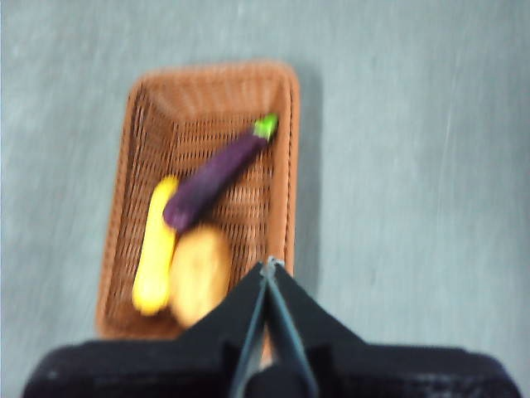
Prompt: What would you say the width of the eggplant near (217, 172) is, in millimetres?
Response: From the image, the width of the eggplant near (217, 172) is estimated at 34 mm.

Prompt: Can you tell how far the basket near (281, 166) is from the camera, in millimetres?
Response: The basket near (281, 166) has a depth from the camera of 390 mm.

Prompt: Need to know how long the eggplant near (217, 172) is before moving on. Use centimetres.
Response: In real life, the eggplant near (217, 172) is about 17.0 cm long.

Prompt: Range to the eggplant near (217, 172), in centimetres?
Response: From where the picture was taken, the eggplant near (217, 172) is about 38.4 cm away.

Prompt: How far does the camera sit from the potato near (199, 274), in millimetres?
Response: The potato near (199, 274) appears at a camera distance of 354 mm.

